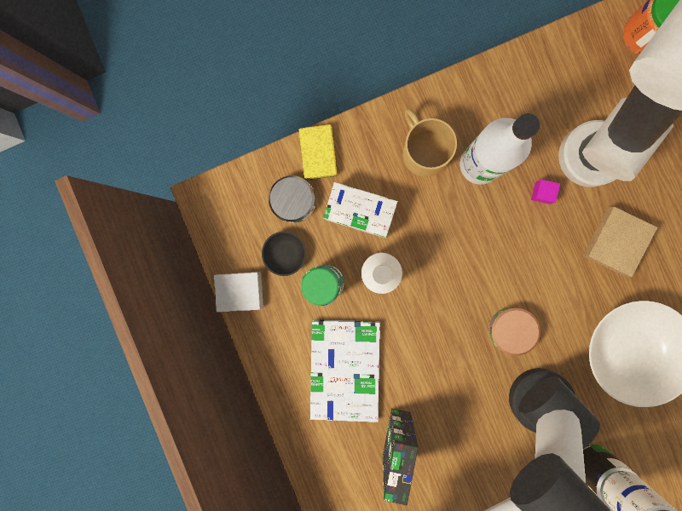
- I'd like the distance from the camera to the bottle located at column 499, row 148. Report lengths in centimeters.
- Around 75.2 centimeters.
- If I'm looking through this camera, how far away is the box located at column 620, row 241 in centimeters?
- That's 92.8 centimeters.
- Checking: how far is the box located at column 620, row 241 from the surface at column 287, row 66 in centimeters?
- Roughly 112.8 centimeters.
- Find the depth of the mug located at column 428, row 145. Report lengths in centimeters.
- Roughly 97.4 centimeters.
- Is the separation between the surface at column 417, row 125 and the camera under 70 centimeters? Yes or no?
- No.
